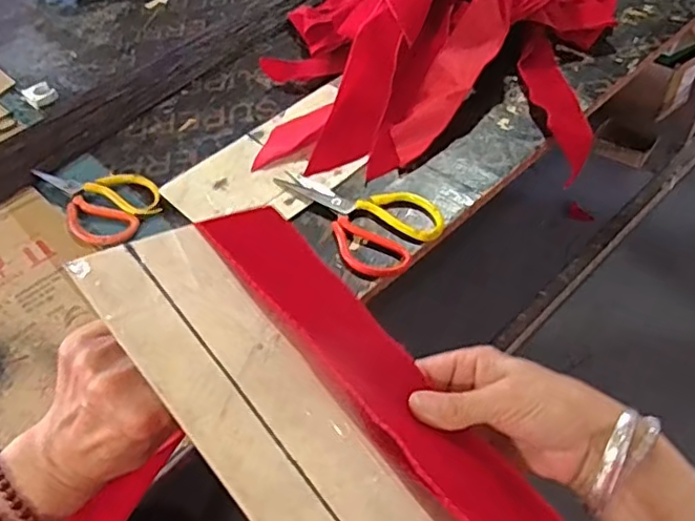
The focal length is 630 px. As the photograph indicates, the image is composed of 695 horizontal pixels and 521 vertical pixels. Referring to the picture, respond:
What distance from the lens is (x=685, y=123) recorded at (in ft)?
4.892

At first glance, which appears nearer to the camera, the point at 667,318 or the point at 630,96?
the point at 667,318

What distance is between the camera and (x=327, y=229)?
0.675 m

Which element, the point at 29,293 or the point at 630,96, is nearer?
the point at 29,293

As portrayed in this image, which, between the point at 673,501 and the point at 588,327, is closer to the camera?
the point at 673,501

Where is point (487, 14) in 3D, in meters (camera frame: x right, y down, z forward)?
(0.174, -0.306, 0.779)

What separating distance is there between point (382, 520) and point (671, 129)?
1.555 meters

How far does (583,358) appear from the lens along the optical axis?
1.312 metres

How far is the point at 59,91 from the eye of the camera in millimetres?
905

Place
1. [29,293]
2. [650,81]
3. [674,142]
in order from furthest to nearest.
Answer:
[650,81]
[674,142]
[29,293]

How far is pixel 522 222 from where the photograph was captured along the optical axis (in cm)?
152.0

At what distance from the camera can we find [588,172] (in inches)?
64.81

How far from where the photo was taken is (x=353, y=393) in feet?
1.085

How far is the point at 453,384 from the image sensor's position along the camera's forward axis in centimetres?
37.9

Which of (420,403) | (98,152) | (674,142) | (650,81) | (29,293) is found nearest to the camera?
(420,403)

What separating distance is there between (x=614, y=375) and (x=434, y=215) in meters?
0.779

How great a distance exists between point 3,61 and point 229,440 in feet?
3.103

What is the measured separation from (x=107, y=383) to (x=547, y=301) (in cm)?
110.5

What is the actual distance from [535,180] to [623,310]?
443mm

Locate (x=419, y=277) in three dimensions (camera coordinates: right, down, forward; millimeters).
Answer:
(173, 42, 1510)

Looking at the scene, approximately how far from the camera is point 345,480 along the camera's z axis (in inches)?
11.93

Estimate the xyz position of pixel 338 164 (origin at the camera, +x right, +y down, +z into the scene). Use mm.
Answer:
(-10, -113, 734)

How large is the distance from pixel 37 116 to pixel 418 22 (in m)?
0.535
